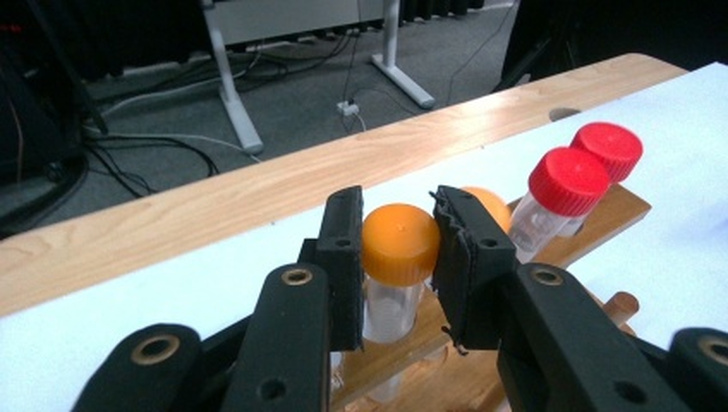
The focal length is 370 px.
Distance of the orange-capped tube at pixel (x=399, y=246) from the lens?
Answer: 3.5 inches
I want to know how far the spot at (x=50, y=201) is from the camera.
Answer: 43.9 inches
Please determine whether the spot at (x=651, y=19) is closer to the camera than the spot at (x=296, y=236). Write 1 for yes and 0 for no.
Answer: 0
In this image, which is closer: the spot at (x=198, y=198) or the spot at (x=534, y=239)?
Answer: The spot at (x=534, y=239)
